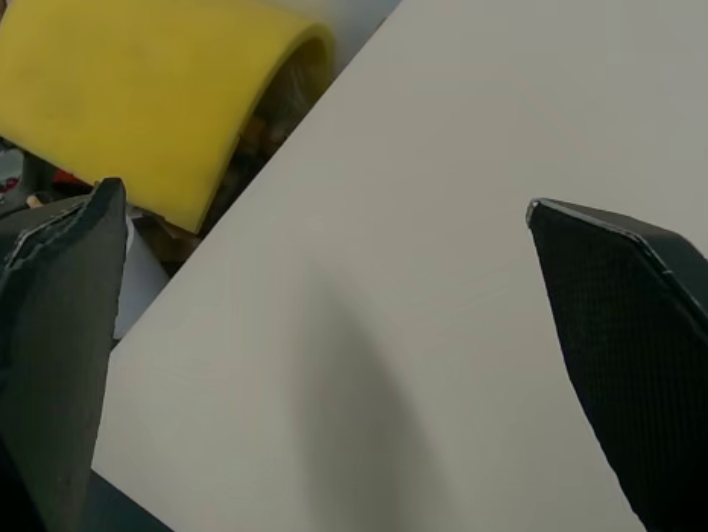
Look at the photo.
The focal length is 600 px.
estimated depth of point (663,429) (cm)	7
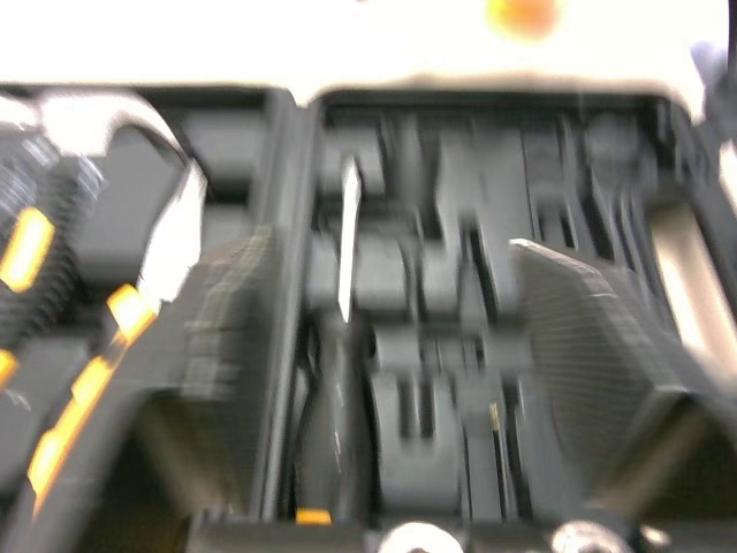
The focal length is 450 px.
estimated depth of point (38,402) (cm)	15
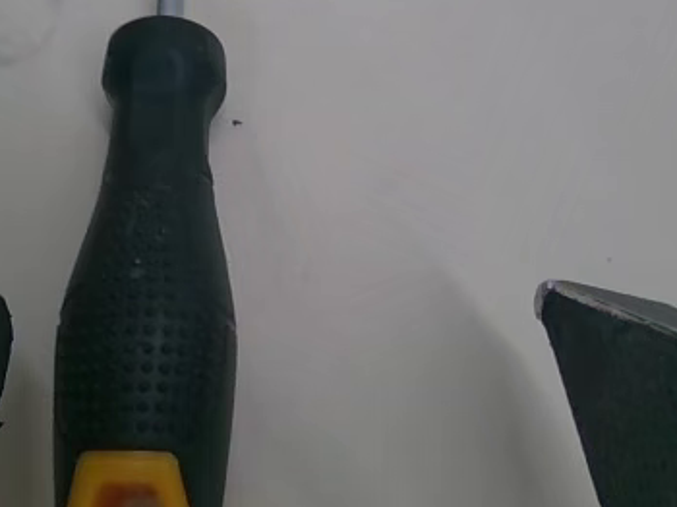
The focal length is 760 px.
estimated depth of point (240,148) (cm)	12
